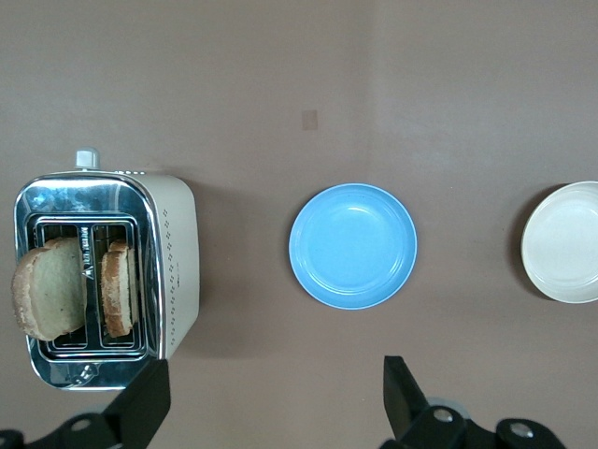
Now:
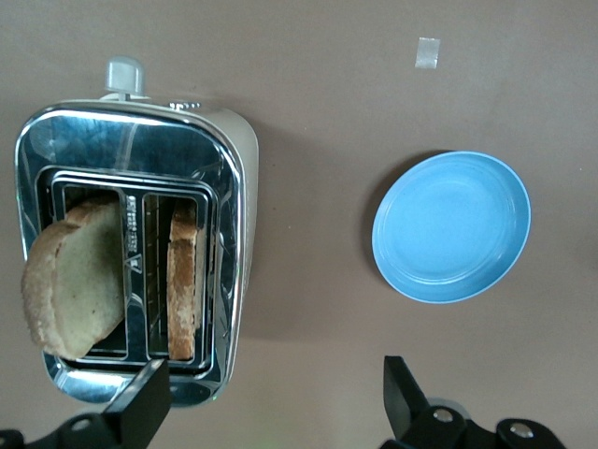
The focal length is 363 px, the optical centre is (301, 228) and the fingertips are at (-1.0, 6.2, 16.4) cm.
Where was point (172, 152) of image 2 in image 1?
[107, 197]
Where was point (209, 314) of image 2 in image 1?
[141, 306]
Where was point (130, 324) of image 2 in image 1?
[87, 319]
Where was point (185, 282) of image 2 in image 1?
[113, 274]
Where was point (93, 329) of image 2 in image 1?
[62, 323]
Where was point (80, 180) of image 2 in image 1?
[53, 220]
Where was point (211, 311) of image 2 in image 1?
[142, 305]
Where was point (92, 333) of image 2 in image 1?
[60, 325]
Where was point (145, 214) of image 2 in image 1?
[94, 239]
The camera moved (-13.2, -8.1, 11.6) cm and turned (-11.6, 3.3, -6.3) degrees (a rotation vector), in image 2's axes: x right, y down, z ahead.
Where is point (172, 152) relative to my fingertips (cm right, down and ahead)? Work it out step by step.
In image 1: (107, 197)
Lens distortion: small
With the camera's turn undone = (107, 197) rotated by (11.6, -3.3, 6.3) degrees = (79, 94)
Shift in x = 79 - 172 = -93 px
Pixels from centre = 79 - 301 = -222 px
Depth = (focal length × move right - pixels from centre × move ahead) / shift = (363 × (-13.2) - (-222) × 11.6) / (-93) = (-4791.6 - (-2575.2)) / (-93) = -2216.4 / (-93) = 23.8 cm
Right of the camera = (x - centre x) × depth / focal length = (172 - 301) × 23.8 / 363 = -8.5 cm
Down from the camera = (y - centre y) × depth / focal length = (152 - 228) × 23.8 / 363 = -5.0 cm
From the fingertips = (right, down, depth) - fingertips = (-8.5, -5.0, 23.8) - (-1.0, 6.2, 16.4) = (-7.5, -11.2, 7.4) cm
If I closed now, would that point be between the fingertips? no
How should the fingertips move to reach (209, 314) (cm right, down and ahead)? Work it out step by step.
In image 1: (141, 306)
Lens distortion: small
With the camera's turn undone = (141, 306) rotated by (11.6, -3.3, 6.3) degrees = (115, 213)
Shift in y = 213 - 314 = -101 px
Pixels from centre = 213 - 228 = -15 px
Depth = (focal length × move down - pixels from centre × move ahead) / shift = (363 × (-8.1) - (-15) × 11.6) / (-101) = (-2940.3 - (-174)) / (-101) = -2766.3 / (-101) = 27.4 cm
Right of the camera = (x - centre x) × depth / focal length = (209 - 301) × 27.4 / 363 = -6.9 cm
Down from the camera = (y - centre y) × depth / focal length = (314 - 228) × 27.4 / 363 = 6.5 cm
From the fingertips = (right, down, depth) - fingertips = (-6.9, 6.5, 27.4) - (-1.0, 6.2, 16.4) = (-5.9, 0.3, 11.0) cm
If I closed now, would that point be between the fingertips? no
